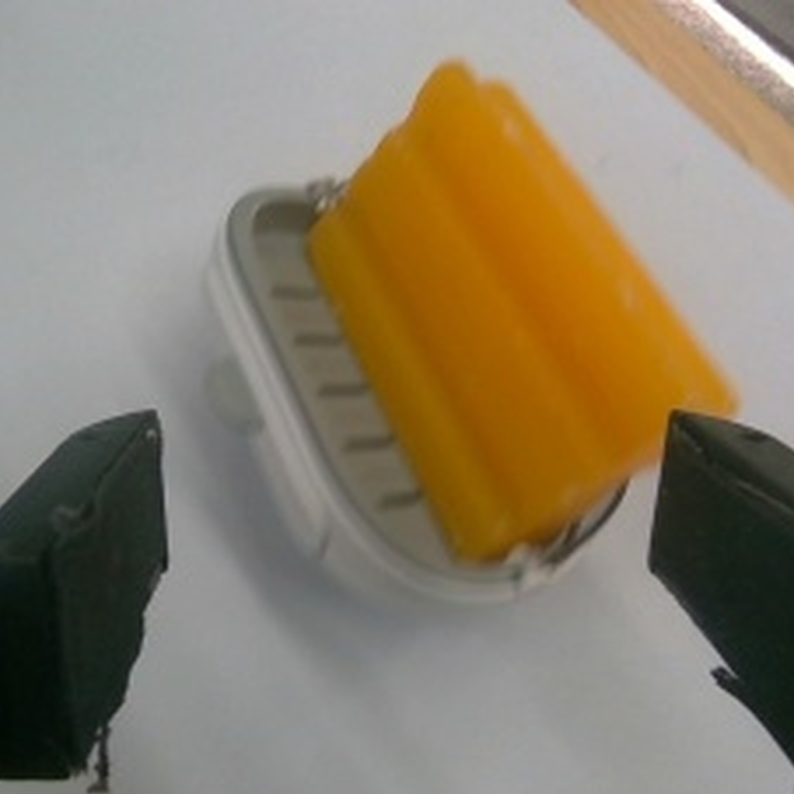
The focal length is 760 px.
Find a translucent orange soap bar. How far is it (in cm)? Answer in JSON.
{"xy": [533, 358], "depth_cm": 17.3}
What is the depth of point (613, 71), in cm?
32.9
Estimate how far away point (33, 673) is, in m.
0.068
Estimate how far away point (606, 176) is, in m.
0.299
